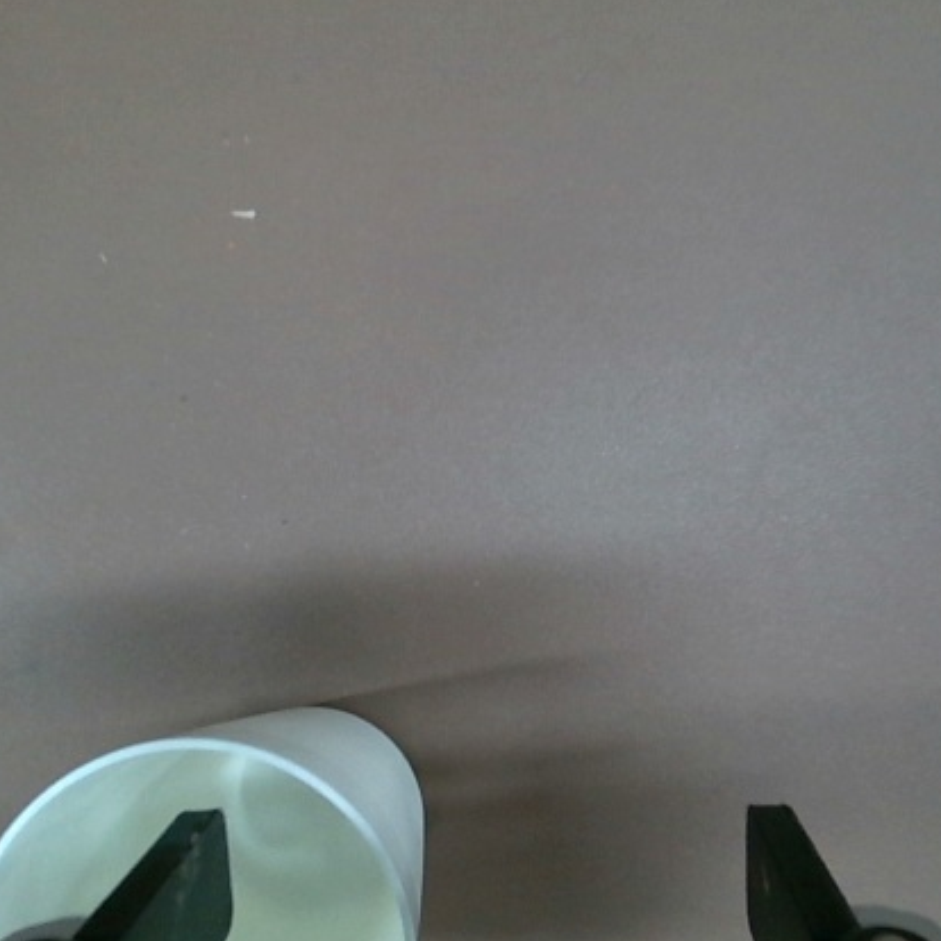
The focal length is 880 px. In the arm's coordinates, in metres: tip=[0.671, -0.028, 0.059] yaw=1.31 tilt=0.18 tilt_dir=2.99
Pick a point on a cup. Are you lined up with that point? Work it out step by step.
Cup: pixel (337, 794)
Spot straight below the gripper: (504, 749)
Error right in the image: about -0.023 m
Error up in the image: about 0.009 m, ignoring height (the point only appears below the landing spot because of the viewpoint)
Image right, in the arm's axes = (cos(yaw), sin(yaw)) = (cos(1.31), sin(1.31)) = (0.258, 0.966)
Image up, in the arm's axes = (-sin(yaw), cos(yaw)) = (-0.966, 0.258)
Move = error right * image right + error up * image up = -0.023 * (0.258, 0.966) + 0.009 * (-0.966, 0.258) = (-0.015, -0.020) m
New position = tip + move = (0.671, -0.028) + (-0.015, -0.020) = (0.656, -0.048) m
Length of the move = sqrt((-0.015)^2 + (-0.020)^2) = 0.025 m
Lined up (within 0.02 m)? 0.025 >= 0.02, so no
